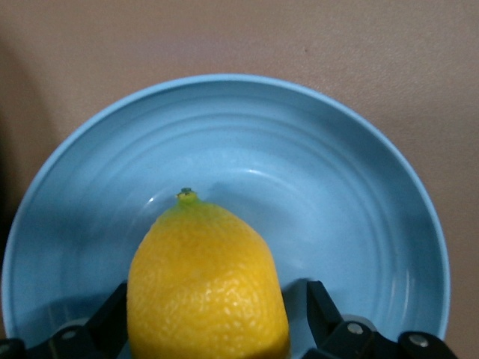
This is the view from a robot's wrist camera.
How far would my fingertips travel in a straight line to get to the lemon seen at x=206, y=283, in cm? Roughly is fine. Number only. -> 8
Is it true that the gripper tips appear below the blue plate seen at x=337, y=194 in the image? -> yes
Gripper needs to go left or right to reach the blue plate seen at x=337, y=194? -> right
